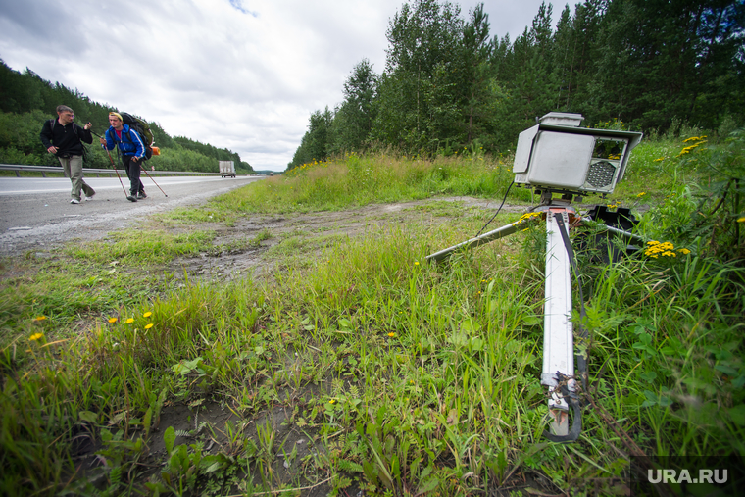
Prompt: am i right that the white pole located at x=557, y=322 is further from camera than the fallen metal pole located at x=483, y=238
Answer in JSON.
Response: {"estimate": false}

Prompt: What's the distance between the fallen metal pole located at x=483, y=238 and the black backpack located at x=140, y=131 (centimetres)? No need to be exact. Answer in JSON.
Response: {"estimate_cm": 458}

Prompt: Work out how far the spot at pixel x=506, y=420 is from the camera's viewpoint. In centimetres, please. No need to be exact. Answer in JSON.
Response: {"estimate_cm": 83}

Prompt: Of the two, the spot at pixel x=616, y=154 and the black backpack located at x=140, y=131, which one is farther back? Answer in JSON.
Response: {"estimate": "black backpack located at x=140, y=131"}

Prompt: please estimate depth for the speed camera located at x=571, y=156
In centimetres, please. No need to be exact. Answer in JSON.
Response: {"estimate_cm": 107}

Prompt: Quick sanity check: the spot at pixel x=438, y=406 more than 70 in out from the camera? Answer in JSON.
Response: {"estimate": false}

